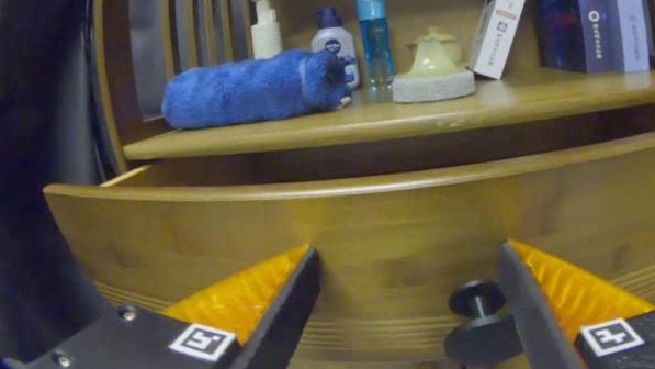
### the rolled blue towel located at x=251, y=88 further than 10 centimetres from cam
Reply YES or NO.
YES

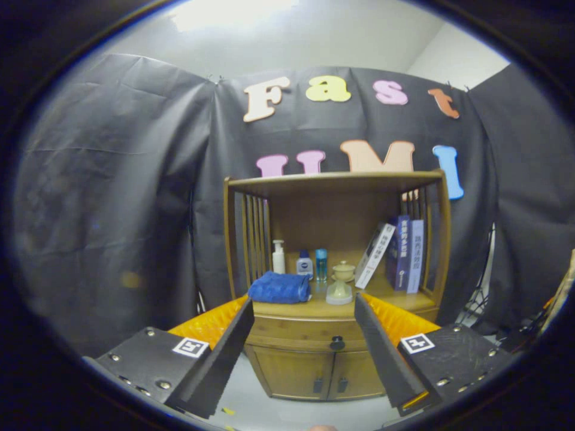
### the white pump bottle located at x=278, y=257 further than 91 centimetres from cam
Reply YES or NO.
NO

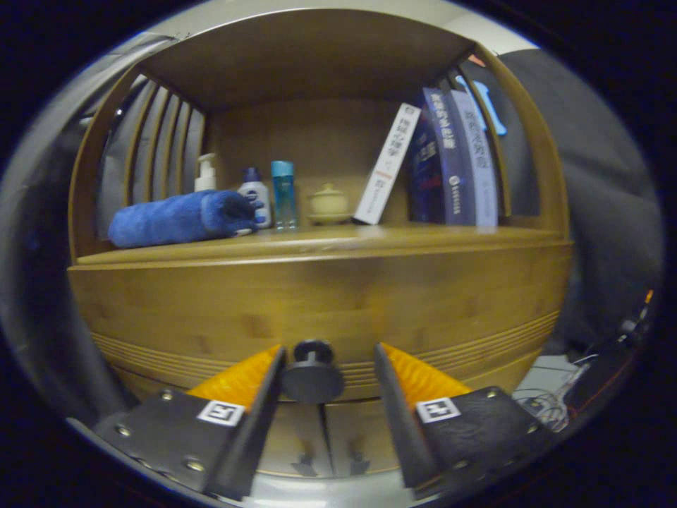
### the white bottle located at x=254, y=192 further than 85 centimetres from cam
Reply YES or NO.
NO

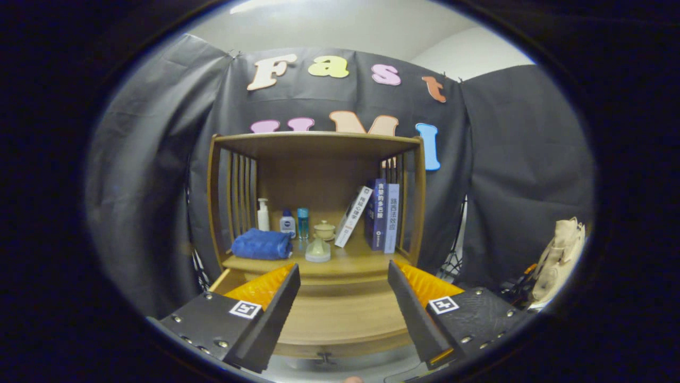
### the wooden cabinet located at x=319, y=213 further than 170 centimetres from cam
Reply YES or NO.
NO

